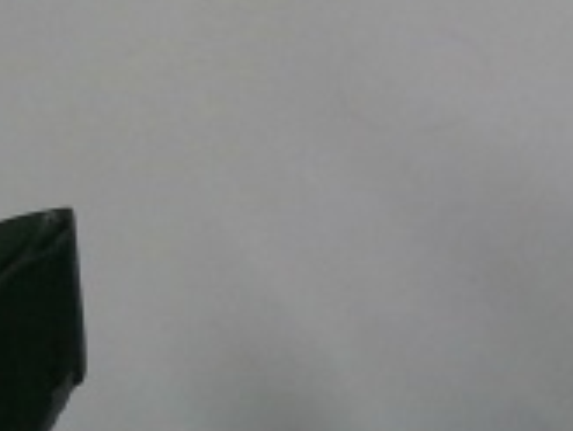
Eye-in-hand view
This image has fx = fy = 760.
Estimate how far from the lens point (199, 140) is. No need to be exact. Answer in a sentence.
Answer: Point (199, 140) sits about 19 cm away.
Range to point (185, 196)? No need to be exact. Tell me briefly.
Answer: 18 cm.
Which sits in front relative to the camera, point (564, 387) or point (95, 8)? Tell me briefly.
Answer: Closer: point (564, 387)
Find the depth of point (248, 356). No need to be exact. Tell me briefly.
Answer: Roughly 15 cm from the viewpoint.
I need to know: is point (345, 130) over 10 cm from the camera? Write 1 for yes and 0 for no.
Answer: 1
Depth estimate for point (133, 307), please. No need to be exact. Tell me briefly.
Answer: Maybe 17 cm.
